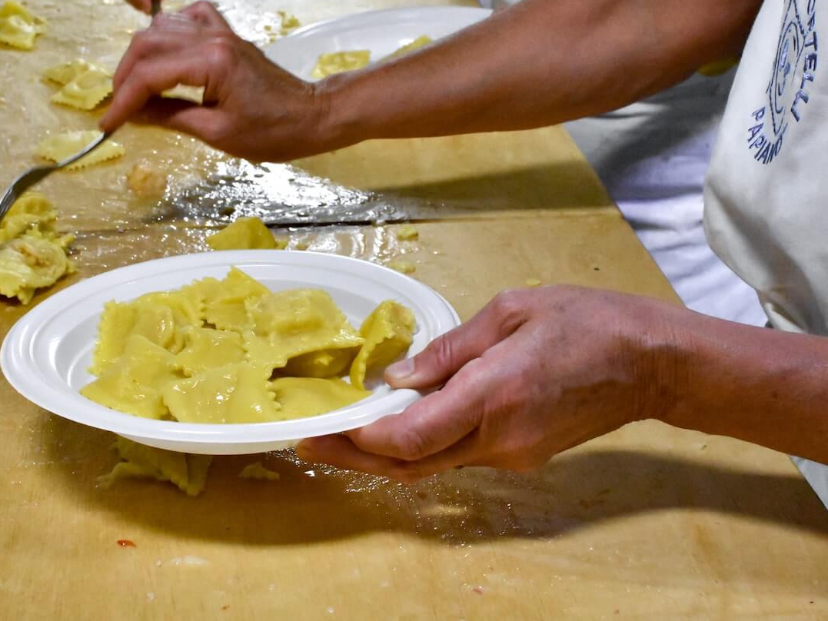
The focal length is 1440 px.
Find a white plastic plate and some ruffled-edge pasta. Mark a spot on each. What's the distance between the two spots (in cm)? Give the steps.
White plastic plate: at (80, 305), depth ≈ 67.5 cm
Ruffled-edge pasta: at (12, 269), depth ≈ 75.4 cm
Gap in the image plane ≈ 5.3 cm
Depth gap = 75.4 − 67.5 = 7.9 cm
Total distance = √(gap in the image plane² + depth gap²) = √(5.3² + 7.9²) = 9.5 cm
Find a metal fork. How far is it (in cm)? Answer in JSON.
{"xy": [41, 174], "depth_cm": 81.1}
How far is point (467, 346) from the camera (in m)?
0.603
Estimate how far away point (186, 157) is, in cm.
90.2
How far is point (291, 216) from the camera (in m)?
0.840
